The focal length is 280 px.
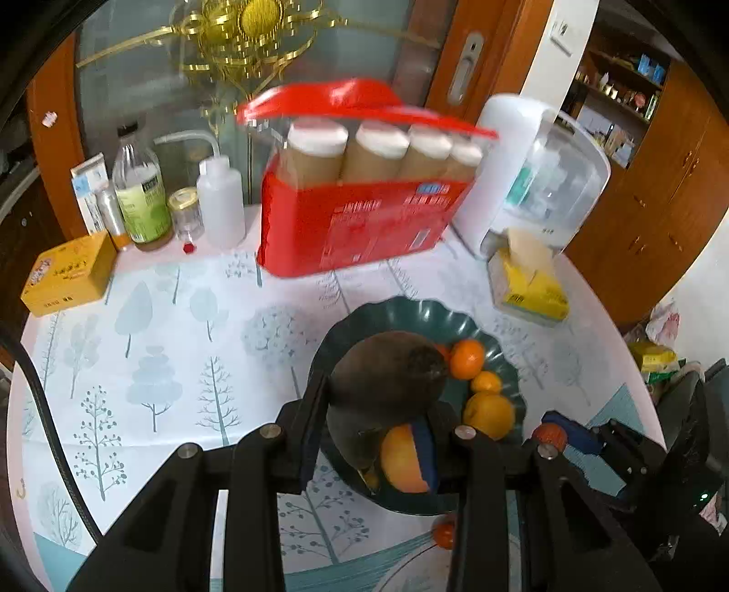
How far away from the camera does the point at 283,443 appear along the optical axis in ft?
0.247

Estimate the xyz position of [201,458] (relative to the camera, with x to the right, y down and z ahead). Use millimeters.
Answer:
(-48, 44, 64)

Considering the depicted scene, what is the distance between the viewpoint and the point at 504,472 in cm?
5.6

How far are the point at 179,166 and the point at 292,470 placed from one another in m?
0.422

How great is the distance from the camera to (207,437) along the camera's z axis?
0.213 meters

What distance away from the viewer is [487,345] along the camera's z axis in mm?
320

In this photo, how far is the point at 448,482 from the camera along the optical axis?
0.207 feet

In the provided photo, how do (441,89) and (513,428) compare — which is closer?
(513,428)

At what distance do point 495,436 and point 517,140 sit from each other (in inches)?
14.65

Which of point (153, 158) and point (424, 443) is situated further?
point (153, 158)

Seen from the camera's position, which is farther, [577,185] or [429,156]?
[577,185]

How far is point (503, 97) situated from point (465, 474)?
0.476 metres

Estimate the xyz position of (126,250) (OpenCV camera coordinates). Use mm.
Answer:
(-372, -92, 317)

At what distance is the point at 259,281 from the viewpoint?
33.7 centimetres

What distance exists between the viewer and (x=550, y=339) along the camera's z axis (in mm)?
379

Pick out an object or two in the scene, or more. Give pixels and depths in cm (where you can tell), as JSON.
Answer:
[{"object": "blackened banana", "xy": [386, 378], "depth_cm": 9.4}, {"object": "dark green scalloped plate", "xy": [409, 313], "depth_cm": 32.9}, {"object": "yellow box", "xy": [68, 272]}]

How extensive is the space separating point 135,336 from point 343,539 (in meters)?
0.310

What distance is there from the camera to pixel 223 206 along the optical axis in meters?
0.308
